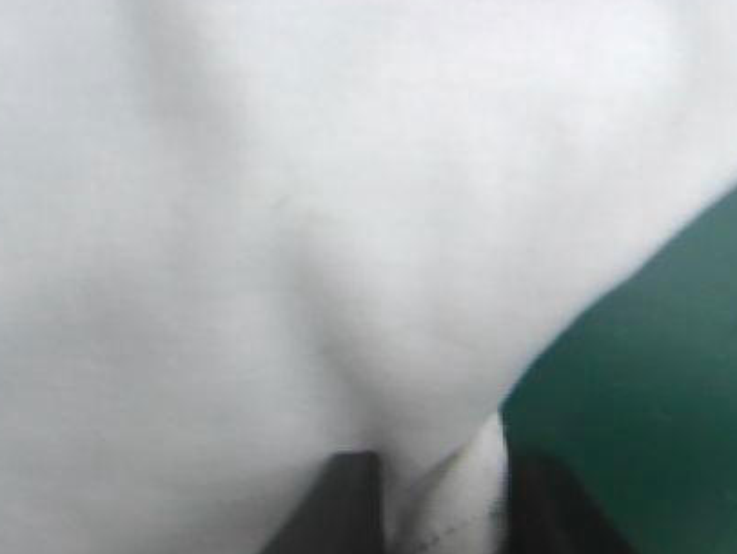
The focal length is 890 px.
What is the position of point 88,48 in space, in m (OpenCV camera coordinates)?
(-0.031, -0.026, 0.105)

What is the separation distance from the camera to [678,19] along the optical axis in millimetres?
98

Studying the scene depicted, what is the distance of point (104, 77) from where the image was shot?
0.10 m

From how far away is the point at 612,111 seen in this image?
9.9cm

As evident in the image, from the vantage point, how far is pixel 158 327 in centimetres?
10.9

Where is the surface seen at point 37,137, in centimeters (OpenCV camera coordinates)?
(-3.8, -1.6, 10.7)

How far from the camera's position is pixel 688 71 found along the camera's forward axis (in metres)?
0.10

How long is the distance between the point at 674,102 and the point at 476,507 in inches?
2.04

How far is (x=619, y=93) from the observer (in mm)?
99

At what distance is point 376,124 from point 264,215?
1.7cm

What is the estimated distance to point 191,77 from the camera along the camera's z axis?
0.10 metres

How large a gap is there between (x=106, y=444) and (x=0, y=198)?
0.03 metres

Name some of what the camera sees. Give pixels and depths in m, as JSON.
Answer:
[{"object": "T-shirt", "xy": [222, 215], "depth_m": 0.104}]

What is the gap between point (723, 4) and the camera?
0.10m

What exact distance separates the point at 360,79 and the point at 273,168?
14 millimetres
